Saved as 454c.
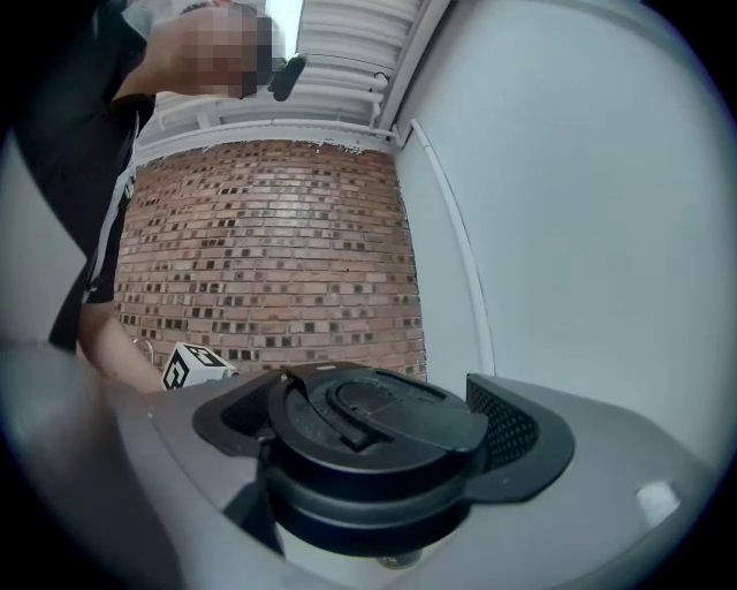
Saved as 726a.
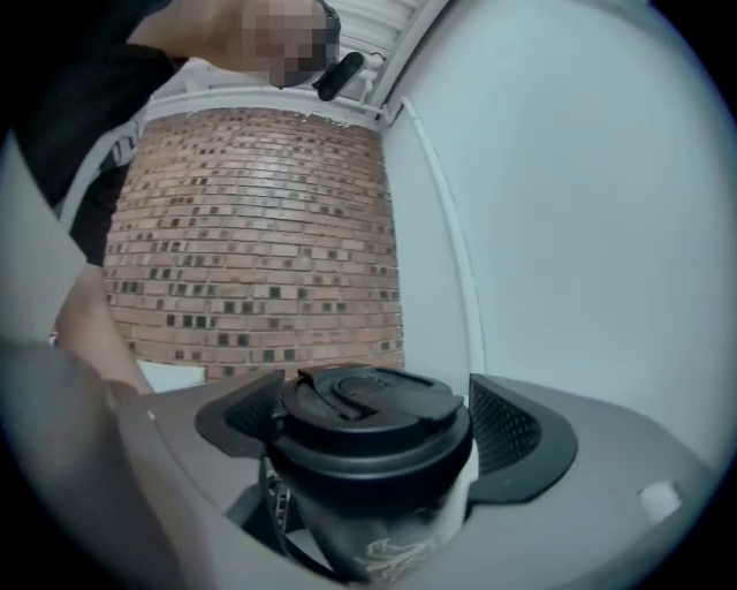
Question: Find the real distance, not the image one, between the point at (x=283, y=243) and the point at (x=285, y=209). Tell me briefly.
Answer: Somewhere around 0.177 meters.

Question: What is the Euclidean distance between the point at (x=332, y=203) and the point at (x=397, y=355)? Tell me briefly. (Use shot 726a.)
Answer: Around 0.799 meters.

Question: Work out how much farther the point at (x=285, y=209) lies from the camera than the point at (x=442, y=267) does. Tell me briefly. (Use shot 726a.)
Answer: It's 0.103 meters farther away.

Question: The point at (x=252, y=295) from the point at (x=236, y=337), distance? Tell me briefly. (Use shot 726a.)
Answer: They're about 0.165 meters apart.

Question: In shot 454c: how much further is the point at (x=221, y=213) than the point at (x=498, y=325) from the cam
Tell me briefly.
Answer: 0.274 meters, approximately.

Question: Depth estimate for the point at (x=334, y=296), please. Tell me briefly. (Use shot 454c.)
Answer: Roughly 0.801 meters.

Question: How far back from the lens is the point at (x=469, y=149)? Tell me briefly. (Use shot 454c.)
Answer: 0.519 meters or so.

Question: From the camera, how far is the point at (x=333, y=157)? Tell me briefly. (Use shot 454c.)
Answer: I'd say 1.042 meters.

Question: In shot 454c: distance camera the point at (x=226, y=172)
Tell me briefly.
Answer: 0.805 meters, roughly.

